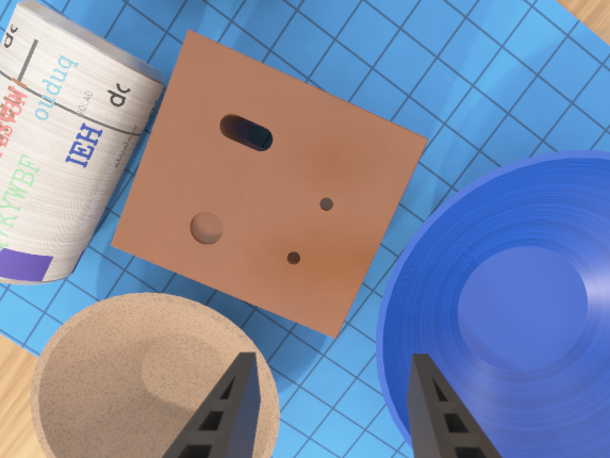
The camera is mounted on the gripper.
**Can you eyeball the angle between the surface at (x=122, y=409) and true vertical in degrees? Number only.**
43

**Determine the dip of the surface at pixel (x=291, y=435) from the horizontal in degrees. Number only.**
0

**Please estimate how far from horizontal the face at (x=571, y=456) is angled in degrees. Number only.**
46

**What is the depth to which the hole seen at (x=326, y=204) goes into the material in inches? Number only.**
0.2

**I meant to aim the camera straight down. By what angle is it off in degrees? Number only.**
9

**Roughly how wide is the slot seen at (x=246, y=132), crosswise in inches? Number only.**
0.4

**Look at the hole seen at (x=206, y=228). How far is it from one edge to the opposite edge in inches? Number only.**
0.6

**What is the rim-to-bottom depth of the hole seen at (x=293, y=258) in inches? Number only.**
0.2

